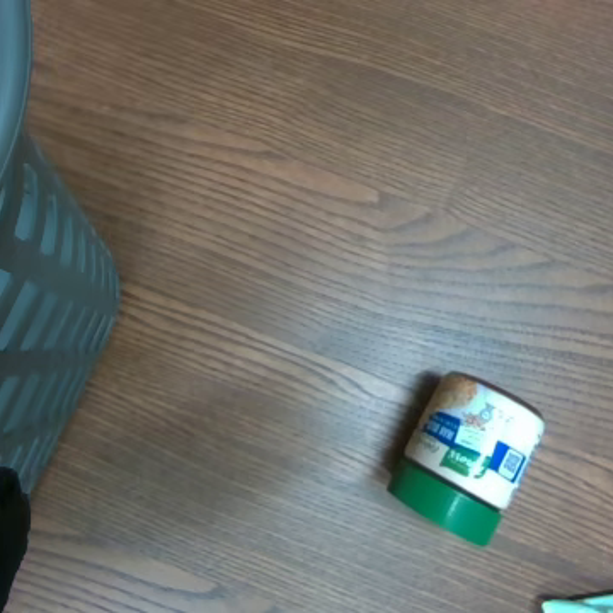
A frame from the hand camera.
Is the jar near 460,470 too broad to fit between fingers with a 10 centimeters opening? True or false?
False.

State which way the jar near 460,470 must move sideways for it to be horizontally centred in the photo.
Left.

